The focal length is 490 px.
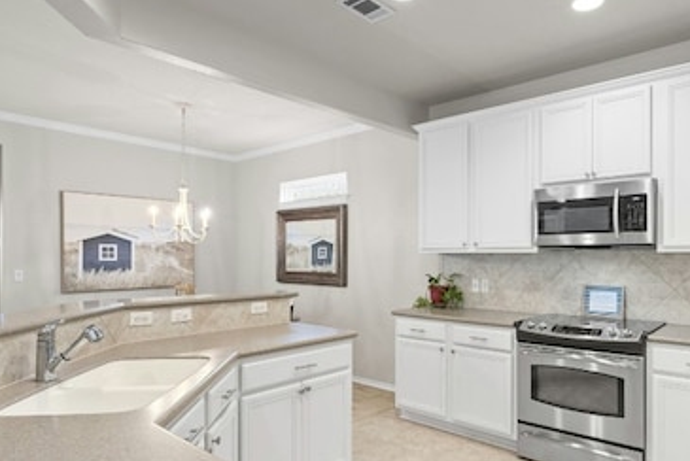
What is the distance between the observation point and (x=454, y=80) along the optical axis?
12.7ft

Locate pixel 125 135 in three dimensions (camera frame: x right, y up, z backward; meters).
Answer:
(-2.48, 1.07, -6.07)

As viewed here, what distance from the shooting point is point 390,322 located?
4.90 meters

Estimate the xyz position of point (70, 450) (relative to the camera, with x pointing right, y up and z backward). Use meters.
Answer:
(-0.63, -0.52, -1.19)

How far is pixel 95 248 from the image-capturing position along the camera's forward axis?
5795mm

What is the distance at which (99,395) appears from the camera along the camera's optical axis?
6.75ft

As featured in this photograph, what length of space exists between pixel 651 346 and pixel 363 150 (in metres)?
3.39

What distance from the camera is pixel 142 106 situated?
501 cm

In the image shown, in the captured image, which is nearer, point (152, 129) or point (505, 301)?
point (505, 301)

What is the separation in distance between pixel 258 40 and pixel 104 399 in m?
2.23

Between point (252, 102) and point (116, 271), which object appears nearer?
point (252, 102)

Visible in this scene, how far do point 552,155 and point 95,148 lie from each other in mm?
4924

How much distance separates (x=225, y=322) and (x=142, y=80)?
90.0 inches

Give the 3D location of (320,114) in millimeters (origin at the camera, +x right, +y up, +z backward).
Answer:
(-210, 1142, -5075)

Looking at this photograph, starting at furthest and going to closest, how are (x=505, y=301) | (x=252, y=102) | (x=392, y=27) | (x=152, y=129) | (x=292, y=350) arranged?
(x=152, y=129)
(x=252, y=102)
(x=505, y=301)
(x=392, y=27)
(x=292, y=350)

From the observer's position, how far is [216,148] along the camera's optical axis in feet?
22.1

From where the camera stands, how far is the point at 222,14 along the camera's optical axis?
2941 mm

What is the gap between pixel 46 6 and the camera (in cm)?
307

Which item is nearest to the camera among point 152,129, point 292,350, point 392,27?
point 292,350

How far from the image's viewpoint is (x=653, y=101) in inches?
113

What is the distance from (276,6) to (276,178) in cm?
365

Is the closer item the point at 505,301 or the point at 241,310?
the point at 241,310

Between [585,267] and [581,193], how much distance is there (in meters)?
0.64
